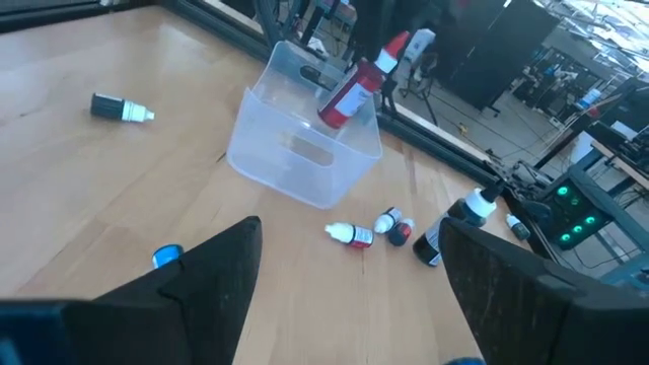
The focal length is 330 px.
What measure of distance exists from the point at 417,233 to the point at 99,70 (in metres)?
0.394

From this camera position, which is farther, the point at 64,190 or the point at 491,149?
the point at 491,149

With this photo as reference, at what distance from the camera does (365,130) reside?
0.397 meters

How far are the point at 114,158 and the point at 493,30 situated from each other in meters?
4.603

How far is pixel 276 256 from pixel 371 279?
95 millimetres

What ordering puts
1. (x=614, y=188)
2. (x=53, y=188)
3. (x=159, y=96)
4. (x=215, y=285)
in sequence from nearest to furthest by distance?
1. (x=215, y=285)
2. (x=53, y=188)
3. (x=159, y=96)
4. (x=614, y=188)

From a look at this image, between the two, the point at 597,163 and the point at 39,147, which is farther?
the point at 597,163

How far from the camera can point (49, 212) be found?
20.6cm

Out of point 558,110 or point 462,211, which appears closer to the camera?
point 462,211

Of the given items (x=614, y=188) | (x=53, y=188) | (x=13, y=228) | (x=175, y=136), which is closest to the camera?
(x=13, y=228)

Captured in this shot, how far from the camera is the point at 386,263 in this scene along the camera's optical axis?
0.330 metres

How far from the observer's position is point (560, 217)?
120.57 inches

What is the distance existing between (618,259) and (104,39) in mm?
3964

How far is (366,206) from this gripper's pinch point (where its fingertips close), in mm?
280

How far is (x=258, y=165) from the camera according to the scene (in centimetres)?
32.3

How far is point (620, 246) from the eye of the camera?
296.6cm

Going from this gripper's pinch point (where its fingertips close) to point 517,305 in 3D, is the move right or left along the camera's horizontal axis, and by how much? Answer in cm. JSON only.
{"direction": "right", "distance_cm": 3.1}

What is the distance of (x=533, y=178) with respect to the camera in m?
3.849

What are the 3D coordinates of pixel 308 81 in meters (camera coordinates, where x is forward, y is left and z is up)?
(0.462, 0.023, 0.144)

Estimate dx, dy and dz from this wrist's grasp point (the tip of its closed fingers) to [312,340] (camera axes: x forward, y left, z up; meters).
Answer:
(0.120, 0.019, -0.093)

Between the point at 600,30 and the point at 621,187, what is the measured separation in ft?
6.026

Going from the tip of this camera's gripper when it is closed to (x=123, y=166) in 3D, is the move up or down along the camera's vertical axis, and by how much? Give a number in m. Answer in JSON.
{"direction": "up", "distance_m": 0.031}

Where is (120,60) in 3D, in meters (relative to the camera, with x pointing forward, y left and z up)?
(0.362, 0.231, 0.138)

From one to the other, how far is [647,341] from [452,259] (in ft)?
0.170

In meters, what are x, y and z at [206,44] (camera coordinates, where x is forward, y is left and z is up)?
(0.502, 0.185, 0.215)

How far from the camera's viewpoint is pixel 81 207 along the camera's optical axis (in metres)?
0.219

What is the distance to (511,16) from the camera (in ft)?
12.334
